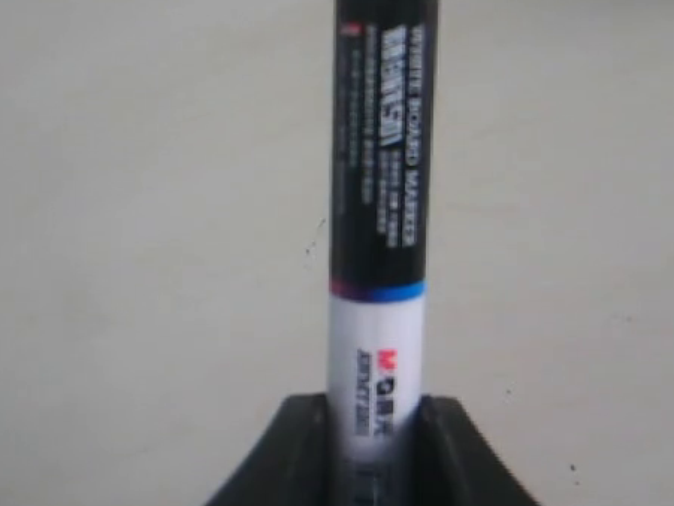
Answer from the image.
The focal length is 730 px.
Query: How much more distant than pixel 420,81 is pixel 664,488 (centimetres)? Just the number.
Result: 15.4
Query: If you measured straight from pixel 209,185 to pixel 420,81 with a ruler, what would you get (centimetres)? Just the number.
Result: 23.4
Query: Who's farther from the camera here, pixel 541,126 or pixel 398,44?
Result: pixel 541,126
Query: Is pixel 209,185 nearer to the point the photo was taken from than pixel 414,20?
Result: no
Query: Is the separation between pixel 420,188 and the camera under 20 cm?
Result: yes
